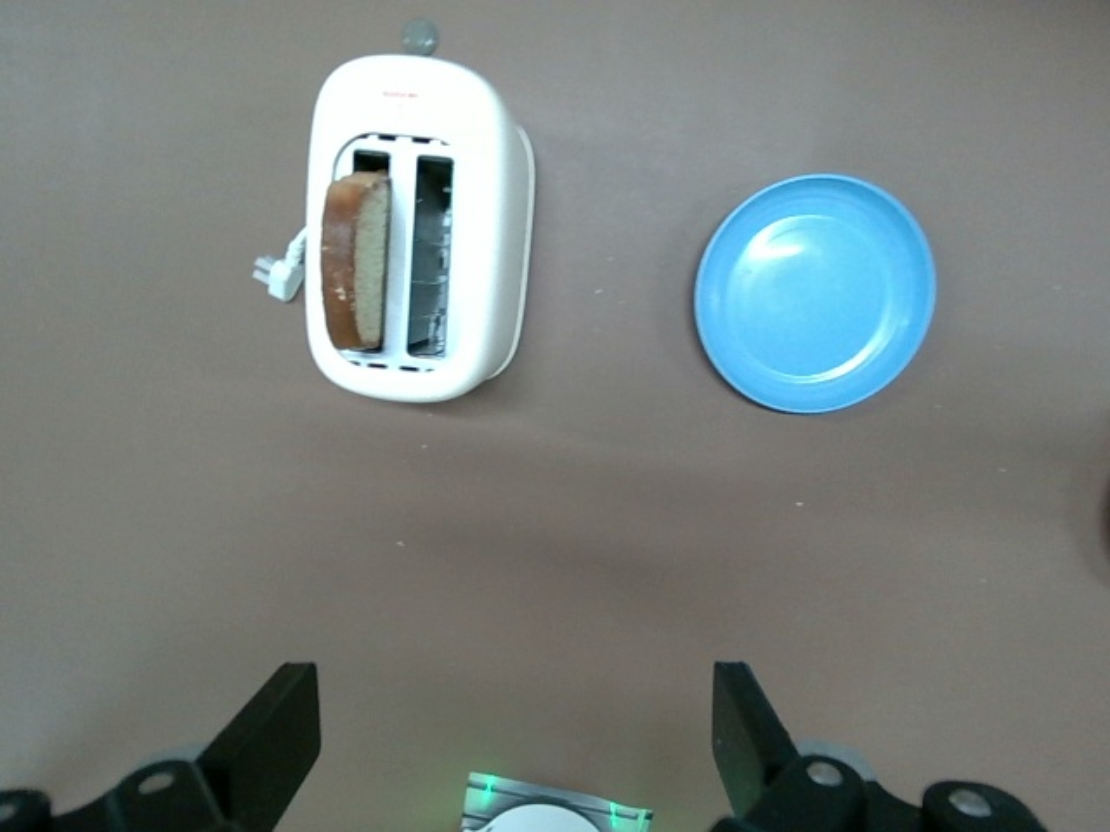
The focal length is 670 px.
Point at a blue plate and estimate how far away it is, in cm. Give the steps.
Location: (816, 290)
Opposite edges: (696, 293), (933, 293)
Apparent span = 933 - 696 = 237 px
True span ≈ 19.8 cm
Distance from the camera = focal length * true span / apparent span = 670 * 19.8 / 237 = 56.0 cm
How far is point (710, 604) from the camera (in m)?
0.646
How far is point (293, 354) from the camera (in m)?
0.619
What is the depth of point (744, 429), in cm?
61.1
